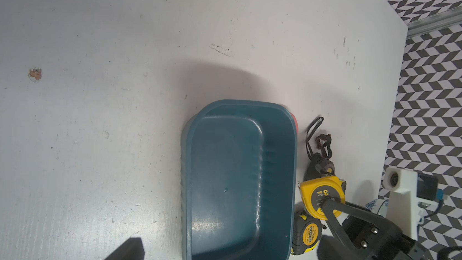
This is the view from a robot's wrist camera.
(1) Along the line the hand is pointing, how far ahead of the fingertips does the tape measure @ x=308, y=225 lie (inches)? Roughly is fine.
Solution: 7
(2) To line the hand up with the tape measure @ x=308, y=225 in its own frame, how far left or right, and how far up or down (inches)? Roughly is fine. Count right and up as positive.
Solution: [+7, -9]
